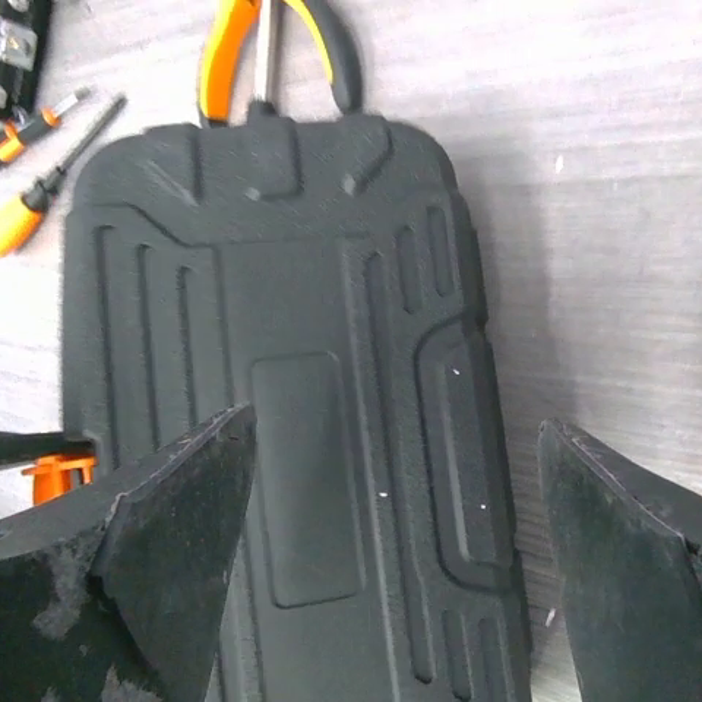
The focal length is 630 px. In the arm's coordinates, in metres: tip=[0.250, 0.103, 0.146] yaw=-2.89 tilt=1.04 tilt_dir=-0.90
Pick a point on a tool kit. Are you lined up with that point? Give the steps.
Tool kit: at (272, 262)
Going straight down, the gripper lands at: (585, 401)
Offset right in the picture: about -0.068 m
Offset up in the picture: about 0.048 m
Picture right, in the arm's axes = (cos(yaw), sin(yaw)) = (cos(-2.89), sin(-2.89)) = (-0.969, -0.249)
Picture up, in the arm's axes = (-sin(yaw), cos(yaw)) = (0.249, -0.969)
Move = offset right * picture right + offset up * picture up = -0.068 * (-0.969, -0.249) + 0.048 * (0.249, -0.969) = (0.078, -0.030) m
Goal = tip + move = (0.250, 0.103) + (0.078, -0.030) = (0.328, 0.073) m
Distance to move = sqrt(0.078^2 + (-0.030)^2) = 0.084 m
Lined up (within 0.02 m)? 0.084 >= 0.02, so no
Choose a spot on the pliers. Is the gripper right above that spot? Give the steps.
Pliers: at (341, 65)
Going straight down, the gripper lands at: (585, 401)
Offset right in the picture: about -0.118 m
Offset up in the picture: about 0.166 m
Picture right, in the arm's axes = (cos(yaw), sin(yaw)) = (cos(-2.89), sin(-2.89)) = (-0.969, -0.249)
Picture up, in the arm's axes = (-sin(yaw), cos(yaw)) = (0.249, -0.969)
Move = offset right * picture right + offset up * picture up = -0.118 * (-0.969, -0.249) + 0.166 * (0.249, -0.969) = (0.156, -0.131) m
Goal = tip + move = (0.250, 0.103) + (0.156, -0.131) = (0.406, -0.028) m
Distance to move = sqrt(0.156^2 + (-0.131)^2) = 0.204 m
Lined up (within 0.02 m)? 0.204 >= 0.02, so no
